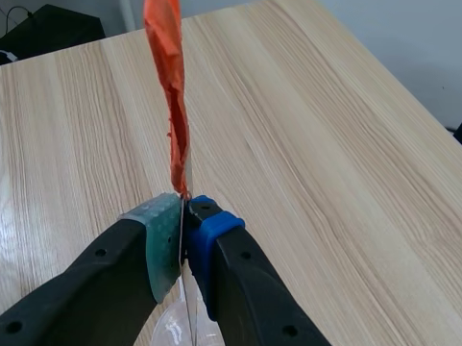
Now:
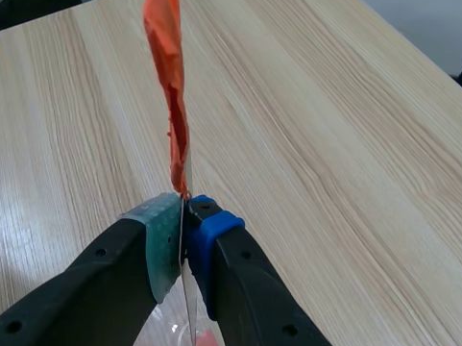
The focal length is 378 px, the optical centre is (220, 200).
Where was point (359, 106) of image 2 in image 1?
[367, 154]
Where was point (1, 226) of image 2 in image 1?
[29, 246]
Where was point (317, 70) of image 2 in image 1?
[329, 118]
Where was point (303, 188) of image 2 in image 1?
[313, 229]
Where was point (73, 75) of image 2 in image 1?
[101, 105]
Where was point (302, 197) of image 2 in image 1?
[311, 237]
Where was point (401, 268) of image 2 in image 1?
[400, 310]
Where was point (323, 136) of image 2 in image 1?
[332, 181]
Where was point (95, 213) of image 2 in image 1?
hidden
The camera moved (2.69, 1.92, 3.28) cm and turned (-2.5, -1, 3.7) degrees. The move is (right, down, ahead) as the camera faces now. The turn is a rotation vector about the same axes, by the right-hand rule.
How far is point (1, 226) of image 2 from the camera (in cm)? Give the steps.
Match in image 1: (29, 246)
Lens distortion: small
Without the rotation = (29, 246) rotated by (2.5, 1, -3.7) degrees = (41, 241)
Disparity in x = 41 − 1 = 40 px
Pixels from centre = 41 − 220 = -179 px
Depth = (focal length × move right − pixels from centre × move ahead) ÷ disparity = (378 × 2.69 − (-179) × 3.28) ÷ 40 = (1016.82 − (-587.12)) ÷ 40 = 1603.94 ÷ 40 = 40.1 cm
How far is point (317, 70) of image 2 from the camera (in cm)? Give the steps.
Match in image 1: (329, 118)
Lens distortion: small
Without the rotation = (329, 118) rotated by (2.5, 1, -3.7) degrees = (331, 93)
Disparity in y = 93 − 70 = 23 px
Pixels from centre = 93 − 200 = -107 px
Depth = (focal length × move down − pixels from centre × move ahead) ÷ disparity = (378 × 1.92 − (-107) × 3.28) ÷ 23 = (725.76 − (-350.96)) ÷ 23 = 1076.72 ÷ 23 = 46.8 cm
